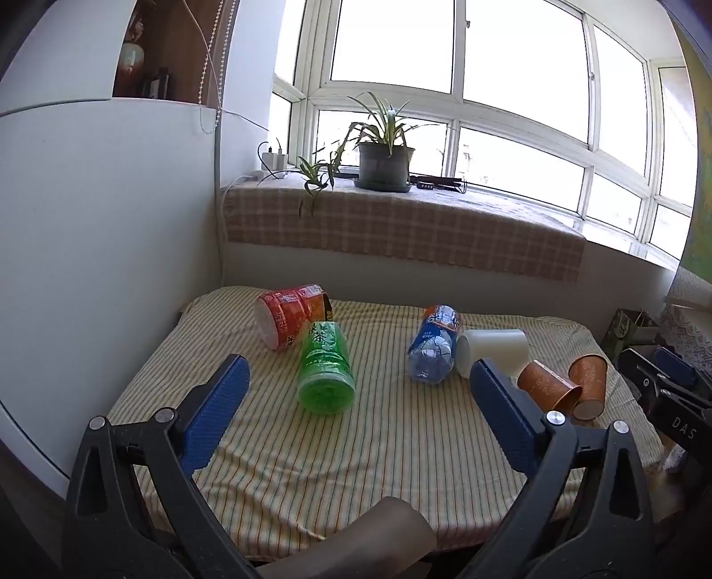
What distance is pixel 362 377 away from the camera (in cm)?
34.9

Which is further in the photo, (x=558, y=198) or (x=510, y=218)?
(x=558, y=198)

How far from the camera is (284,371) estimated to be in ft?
1.122

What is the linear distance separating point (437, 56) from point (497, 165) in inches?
24.40

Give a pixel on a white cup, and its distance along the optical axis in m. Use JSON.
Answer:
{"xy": [491, 349], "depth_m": 0.324}

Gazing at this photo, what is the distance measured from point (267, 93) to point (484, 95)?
1.021m

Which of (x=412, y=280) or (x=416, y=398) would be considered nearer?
(x=416, y=398)

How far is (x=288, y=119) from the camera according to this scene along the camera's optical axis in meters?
1.026

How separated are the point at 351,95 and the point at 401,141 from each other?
26.91 inches

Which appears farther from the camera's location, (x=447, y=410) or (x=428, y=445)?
(x=447, y=410)

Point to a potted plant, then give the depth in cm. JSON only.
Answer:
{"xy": [385, 160], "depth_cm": 58.9}

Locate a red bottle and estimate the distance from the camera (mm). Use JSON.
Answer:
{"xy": [289, 316], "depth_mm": 351}

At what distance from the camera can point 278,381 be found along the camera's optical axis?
323 millimetres

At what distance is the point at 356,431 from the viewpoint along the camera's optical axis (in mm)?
270

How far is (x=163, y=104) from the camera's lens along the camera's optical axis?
0.300m

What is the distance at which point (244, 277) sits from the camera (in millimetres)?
634

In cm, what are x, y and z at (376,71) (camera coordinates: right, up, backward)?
(8.9, 97.5, -98.7)

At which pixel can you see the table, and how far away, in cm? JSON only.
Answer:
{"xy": [400, 446], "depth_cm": 25.5}

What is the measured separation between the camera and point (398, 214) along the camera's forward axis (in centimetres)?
54.7

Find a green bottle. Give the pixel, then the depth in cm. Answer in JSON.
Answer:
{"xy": [325, 369], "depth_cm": 27.8}

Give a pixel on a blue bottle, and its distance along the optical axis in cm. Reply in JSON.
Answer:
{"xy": [434, 345], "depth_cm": 32.2}

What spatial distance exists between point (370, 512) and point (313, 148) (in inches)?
51.19

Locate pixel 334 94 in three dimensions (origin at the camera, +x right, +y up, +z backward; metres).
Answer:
(-0.100, 0.860, -1.033)
